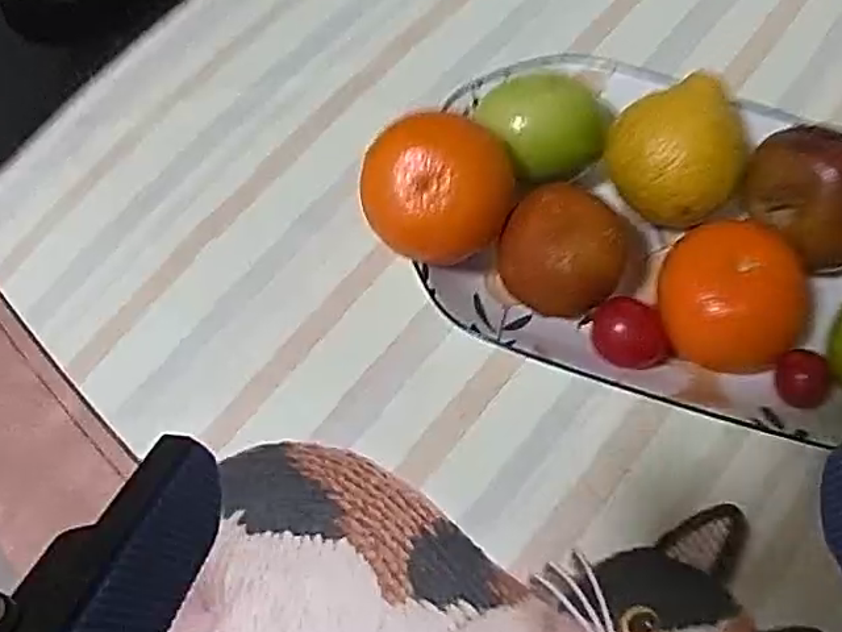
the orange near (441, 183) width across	61 mm
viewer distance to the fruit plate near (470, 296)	349 mm
